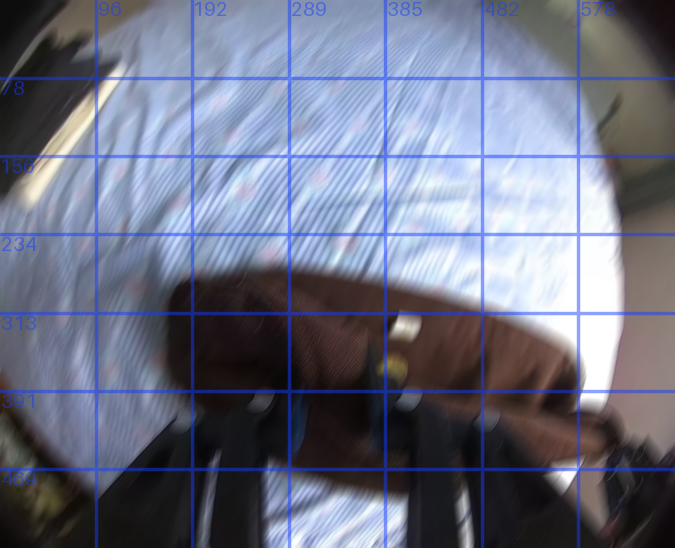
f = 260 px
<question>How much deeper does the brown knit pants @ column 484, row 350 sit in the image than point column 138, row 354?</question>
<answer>~0.035 meters</answer>
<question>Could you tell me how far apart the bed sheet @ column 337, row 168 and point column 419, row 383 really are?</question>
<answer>~0.221 meters</answer>
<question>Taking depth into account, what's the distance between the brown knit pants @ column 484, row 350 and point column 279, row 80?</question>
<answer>~0.393 meters</answer>
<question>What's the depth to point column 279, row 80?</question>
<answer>~0.246 meters</answer>
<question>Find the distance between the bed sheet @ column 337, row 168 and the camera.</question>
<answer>~0.246 meters</answer>
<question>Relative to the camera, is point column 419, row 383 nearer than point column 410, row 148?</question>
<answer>yes</answer>
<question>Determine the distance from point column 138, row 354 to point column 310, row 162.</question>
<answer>~0.256 meters</answer>
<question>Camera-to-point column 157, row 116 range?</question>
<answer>~0.213 meters</answer>
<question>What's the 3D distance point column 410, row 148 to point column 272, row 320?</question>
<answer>~0.265 meters</answer>
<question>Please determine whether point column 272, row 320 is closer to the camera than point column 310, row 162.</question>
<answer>yes</answer>
